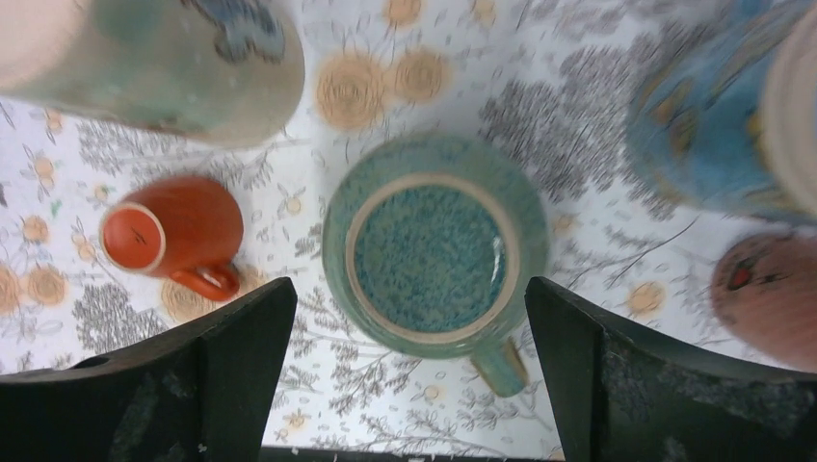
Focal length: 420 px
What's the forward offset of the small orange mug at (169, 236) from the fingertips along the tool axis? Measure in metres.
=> Roughly 0.056 metres.
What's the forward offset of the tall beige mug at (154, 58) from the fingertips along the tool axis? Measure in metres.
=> Roughly 0.055 metres.
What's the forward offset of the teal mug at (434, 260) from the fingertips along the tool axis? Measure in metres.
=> Roughly 0.020 metres.
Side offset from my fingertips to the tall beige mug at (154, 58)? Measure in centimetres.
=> 8.8 centimetres to the left.
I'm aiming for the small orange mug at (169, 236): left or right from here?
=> Left.
